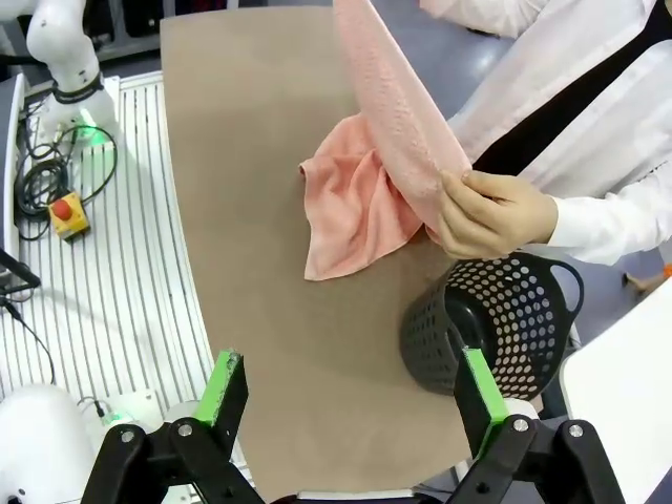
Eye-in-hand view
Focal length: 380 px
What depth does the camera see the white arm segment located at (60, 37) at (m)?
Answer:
0.467
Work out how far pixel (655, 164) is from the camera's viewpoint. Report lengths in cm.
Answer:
47.5
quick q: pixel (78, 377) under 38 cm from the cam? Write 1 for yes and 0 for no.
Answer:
0
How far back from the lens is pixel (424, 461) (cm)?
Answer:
60.1
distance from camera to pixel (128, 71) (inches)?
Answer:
65.0
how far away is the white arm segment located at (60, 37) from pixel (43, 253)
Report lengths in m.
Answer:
0.468
